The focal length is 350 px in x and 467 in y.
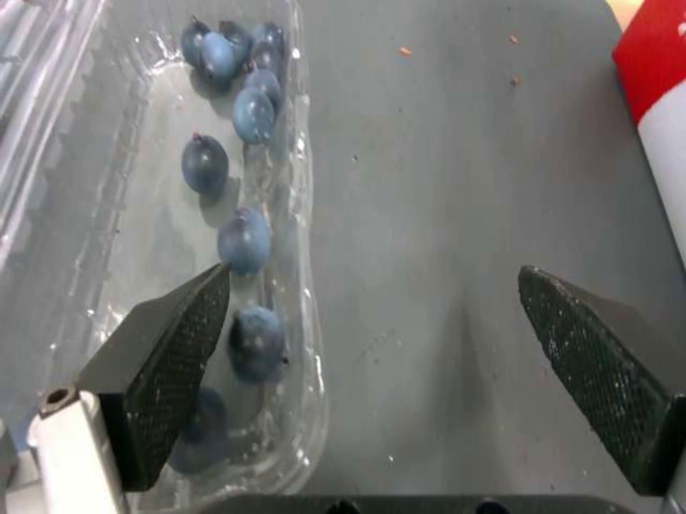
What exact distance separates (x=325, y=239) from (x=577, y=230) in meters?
0.128

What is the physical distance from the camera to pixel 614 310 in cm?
8.8

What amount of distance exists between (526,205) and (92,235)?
0.668 ft

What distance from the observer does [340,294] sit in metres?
0.145

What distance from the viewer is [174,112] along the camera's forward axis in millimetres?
183

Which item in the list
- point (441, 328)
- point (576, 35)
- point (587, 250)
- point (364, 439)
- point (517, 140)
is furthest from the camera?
point (576, 35)

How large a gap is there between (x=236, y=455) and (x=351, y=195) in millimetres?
99

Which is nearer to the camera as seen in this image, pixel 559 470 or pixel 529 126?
pixel 559 470

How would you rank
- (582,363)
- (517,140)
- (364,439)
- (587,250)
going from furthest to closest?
(517,140) → (587,250) → (364,439) → (582,363)

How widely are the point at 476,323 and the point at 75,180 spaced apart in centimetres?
18.4

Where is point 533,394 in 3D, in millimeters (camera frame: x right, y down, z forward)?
(73, 39, 134)

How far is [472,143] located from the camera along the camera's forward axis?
197 mm

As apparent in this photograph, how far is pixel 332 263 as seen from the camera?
15.1 centimetres

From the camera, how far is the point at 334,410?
124 millimetres

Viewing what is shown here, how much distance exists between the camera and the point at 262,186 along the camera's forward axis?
0.166m

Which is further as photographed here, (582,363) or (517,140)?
(517,140)

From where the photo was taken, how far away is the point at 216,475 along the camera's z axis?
0.112 meters

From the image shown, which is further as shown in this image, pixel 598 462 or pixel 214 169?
pixel 214 169

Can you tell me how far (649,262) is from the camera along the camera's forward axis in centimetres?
17.0

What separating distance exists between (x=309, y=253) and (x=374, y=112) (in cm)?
8.5

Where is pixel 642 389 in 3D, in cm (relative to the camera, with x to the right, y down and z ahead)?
(6.1, 2.0, 7.1)

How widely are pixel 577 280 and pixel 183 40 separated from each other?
0.748ft

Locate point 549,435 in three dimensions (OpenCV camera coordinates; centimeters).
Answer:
(7.6, 4.8, 12.7)
